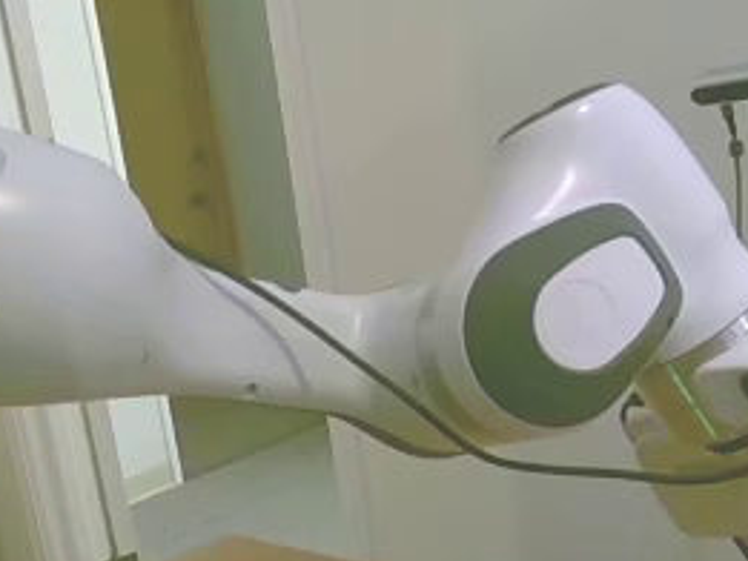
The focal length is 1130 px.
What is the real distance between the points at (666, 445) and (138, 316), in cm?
31.5
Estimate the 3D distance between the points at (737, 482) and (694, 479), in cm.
3.1
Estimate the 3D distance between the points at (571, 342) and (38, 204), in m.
0.220
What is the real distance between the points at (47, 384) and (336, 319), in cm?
18.6
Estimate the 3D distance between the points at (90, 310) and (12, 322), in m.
0.028
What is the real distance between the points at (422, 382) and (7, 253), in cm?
20.5
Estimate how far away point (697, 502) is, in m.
0.632
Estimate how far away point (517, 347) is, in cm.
47.1
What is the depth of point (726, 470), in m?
0.599
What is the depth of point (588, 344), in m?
0.479
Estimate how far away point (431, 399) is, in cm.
52.6
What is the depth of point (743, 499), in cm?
59.9
